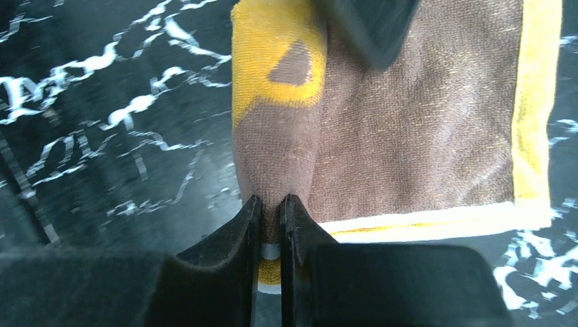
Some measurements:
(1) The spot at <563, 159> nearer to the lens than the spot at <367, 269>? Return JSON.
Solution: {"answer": false}
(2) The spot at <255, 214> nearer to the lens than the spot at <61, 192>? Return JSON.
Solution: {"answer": true}
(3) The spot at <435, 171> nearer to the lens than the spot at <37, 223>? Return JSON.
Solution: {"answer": true}
